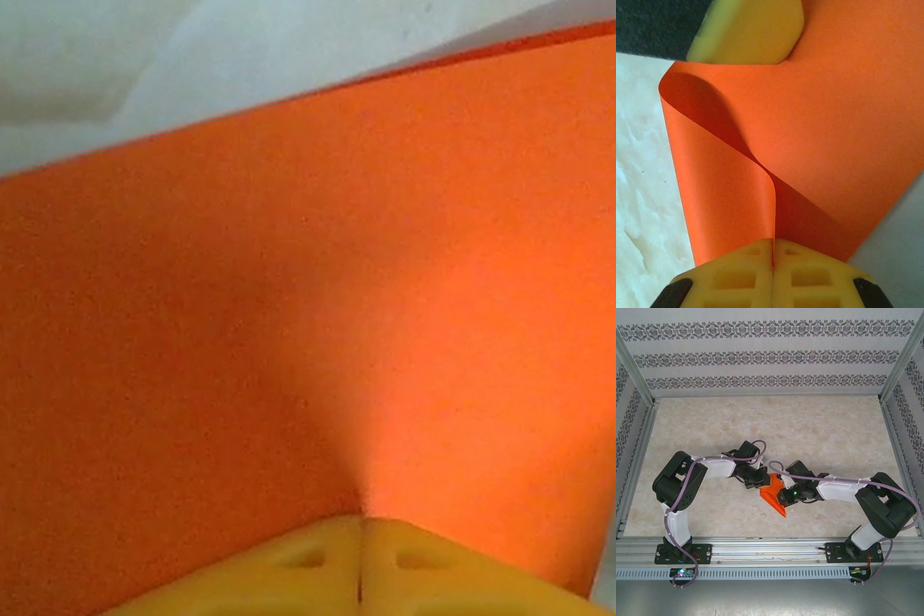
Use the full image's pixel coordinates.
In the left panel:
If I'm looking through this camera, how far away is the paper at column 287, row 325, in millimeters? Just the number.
73

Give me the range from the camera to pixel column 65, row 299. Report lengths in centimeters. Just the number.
5.9

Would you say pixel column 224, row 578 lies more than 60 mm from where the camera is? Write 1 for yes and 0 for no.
1

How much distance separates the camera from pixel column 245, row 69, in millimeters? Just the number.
61

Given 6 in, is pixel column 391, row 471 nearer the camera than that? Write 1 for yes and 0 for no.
1

